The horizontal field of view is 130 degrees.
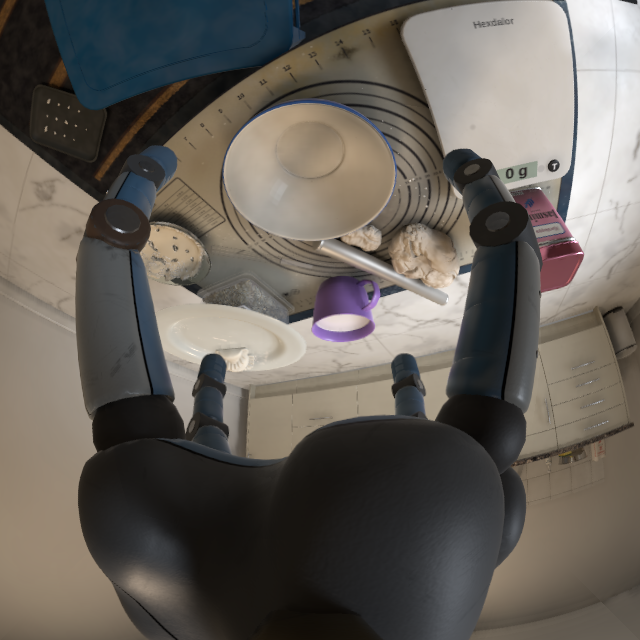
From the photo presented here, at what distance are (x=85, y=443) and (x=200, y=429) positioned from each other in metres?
1.992

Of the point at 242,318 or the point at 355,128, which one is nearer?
the point at 355,128

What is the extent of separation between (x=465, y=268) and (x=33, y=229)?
5.050ft

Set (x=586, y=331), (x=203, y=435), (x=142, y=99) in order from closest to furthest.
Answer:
(x=203, y=435) < (x=142, y=99) < (x=586, y=331)

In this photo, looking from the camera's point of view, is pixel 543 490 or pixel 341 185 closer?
pixel 341 185

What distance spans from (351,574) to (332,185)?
0.308 m

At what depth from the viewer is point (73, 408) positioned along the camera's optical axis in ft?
4.166

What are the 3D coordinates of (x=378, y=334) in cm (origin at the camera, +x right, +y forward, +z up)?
(35.0, 166.0, -8.7)

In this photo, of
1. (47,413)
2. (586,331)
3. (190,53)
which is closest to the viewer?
(190,53)

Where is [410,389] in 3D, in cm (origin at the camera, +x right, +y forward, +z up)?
(6.3, 18.7, -4.9)

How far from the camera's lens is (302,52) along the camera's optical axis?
162 mm

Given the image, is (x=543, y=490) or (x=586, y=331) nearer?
(x=586, y=331)

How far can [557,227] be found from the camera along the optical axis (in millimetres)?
232

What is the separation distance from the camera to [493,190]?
8.1 cm

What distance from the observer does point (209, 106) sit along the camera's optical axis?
0.203m

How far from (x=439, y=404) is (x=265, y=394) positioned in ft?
5.196

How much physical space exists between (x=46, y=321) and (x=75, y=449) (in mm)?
849

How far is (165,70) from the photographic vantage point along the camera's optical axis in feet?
0.726

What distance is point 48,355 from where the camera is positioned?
3.914 ft

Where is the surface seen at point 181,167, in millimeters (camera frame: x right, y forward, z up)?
(-156, 258, 172)

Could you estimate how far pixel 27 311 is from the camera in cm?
109.4

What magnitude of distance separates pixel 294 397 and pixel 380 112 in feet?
7.578

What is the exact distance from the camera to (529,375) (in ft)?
0.167
